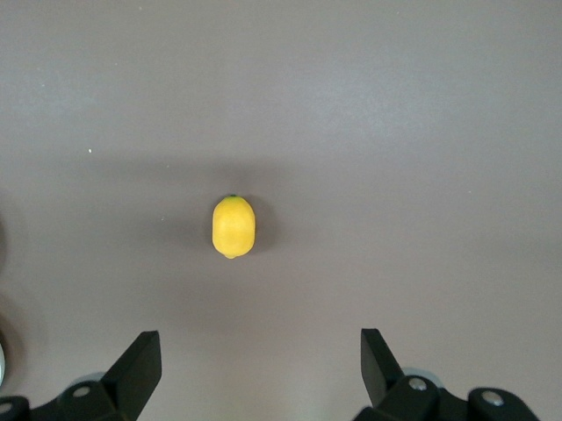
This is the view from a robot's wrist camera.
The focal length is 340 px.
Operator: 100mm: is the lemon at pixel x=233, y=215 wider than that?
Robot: no
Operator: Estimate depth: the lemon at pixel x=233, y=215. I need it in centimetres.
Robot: 45.3cm
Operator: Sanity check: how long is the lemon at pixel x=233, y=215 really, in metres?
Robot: 0.087m
